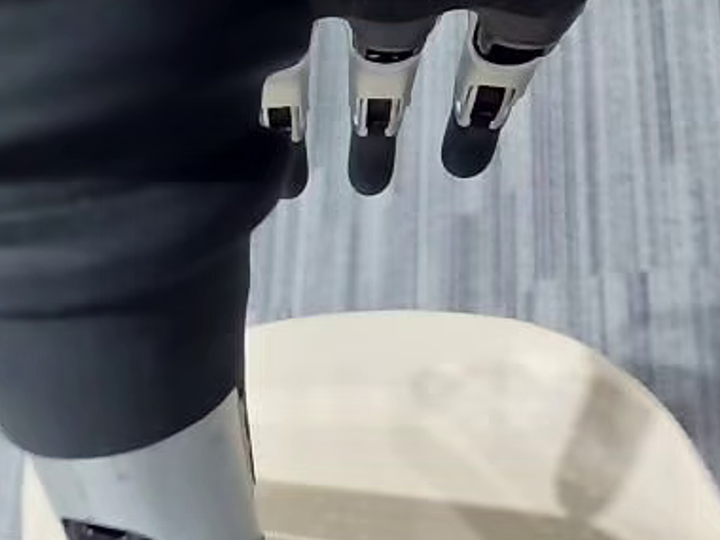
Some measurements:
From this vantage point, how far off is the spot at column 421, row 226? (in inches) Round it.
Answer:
about 29 in
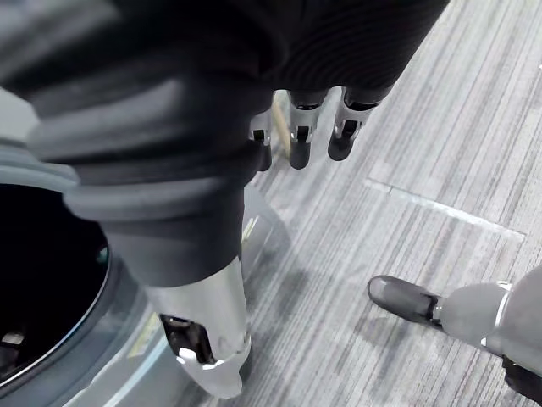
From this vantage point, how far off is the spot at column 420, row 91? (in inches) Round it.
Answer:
about 25 in
